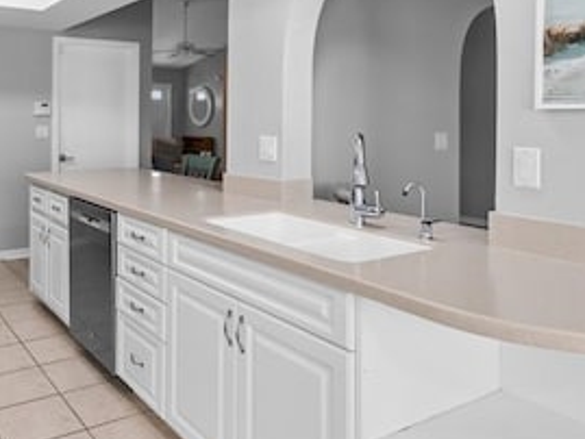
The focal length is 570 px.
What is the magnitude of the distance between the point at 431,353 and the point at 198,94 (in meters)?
5.64

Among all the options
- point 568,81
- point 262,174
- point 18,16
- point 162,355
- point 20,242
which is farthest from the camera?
point 20,242

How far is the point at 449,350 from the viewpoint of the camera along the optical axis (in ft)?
5.94

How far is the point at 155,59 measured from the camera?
6.06 metres

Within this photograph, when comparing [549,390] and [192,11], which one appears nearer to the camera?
[549,390]

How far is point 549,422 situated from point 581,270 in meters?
0.44

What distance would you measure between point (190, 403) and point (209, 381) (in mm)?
181

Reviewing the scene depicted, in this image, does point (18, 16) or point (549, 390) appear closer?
point (549, 390)

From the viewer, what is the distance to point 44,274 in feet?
11.0

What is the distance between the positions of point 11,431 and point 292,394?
1.30m

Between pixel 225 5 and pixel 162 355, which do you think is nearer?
pixel 162 355

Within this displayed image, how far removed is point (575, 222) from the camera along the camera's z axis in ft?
6.08

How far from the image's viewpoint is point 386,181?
155 inches

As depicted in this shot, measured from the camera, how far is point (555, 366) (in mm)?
1910

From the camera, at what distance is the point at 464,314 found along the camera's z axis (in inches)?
53.1

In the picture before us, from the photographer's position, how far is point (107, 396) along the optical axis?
8.63ft

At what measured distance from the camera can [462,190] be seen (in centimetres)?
471

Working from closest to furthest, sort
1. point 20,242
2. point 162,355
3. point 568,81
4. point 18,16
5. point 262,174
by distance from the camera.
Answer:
point 568,81 < point 162,355 < point 262,174 < point 18,16 < point 20,242

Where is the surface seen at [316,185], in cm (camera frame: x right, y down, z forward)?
(11, -22, 356)

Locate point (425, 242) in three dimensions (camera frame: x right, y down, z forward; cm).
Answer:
(41, 6, 209)

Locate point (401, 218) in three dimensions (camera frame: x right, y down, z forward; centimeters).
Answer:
(41, -2, 254)

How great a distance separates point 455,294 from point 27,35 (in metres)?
4.48

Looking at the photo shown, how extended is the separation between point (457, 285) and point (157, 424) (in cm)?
151
